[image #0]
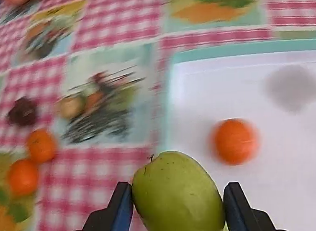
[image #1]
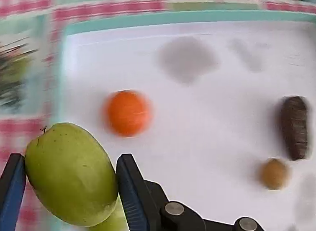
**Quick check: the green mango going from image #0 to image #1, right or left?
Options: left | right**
left

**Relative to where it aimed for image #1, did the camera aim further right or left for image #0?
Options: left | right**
left

